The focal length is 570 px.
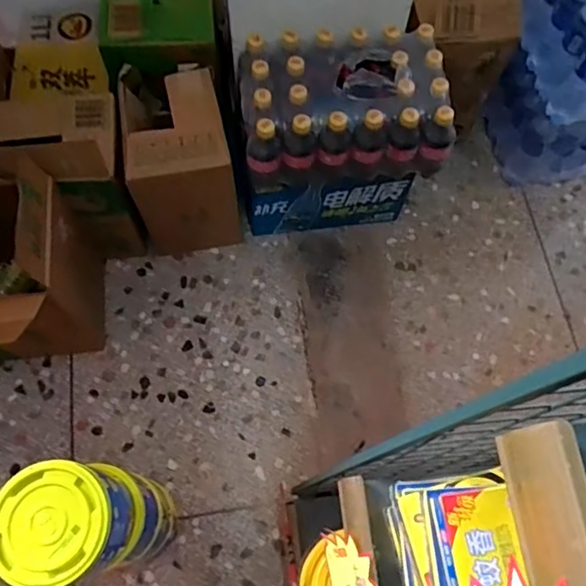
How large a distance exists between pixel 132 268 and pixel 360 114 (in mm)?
607

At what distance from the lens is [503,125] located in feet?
4.438

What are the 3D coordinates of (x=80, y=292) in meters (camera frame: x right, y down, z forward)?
(-0.412, -0.001, 1.111)

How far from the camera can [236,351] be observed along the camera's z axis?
1.203 m

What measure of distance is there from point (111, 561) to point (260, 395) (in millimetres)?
510

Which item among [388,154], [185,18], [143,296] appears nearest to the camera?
[388,154]

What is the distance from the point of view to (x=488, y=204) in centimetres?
136.7

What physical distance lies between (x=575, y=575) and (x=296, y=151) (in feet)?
2.747

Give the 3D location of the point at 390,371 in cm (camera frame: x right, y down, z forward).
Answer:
(20.3, 16.3, 118.9)

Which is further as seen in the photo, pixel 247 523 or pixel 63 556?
pixel 247 523

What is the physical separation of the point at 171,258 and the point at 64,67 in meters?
0.484

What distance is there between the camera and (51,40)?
4.291ft

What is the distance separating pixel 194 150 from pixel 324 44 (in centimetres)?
29.8

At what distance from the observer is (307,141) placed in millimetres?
994

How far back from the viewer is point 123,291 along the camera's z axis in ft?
4.121

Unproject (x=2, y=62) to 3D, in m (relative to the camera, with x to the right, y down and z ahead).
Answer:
(-0.629, -0.499, 1.247)

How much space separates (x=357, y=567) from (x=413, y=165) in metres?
0.723

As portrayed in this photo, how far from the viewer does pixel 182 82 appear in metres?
1.068

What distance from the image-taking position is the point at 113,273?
1.255 m

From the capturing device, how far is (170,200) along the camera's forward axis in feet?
3.558

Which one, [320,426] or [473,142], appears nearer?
[320,426]

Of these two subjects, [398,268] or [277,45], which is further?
[398,268]

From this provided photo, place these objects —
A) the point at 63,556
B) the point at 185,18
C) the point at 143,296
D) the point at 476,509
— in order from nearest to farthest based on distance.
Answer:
1. the point at 476,509
2. the point at 63,556
3. the point at 185,18
4. the point at 143,296
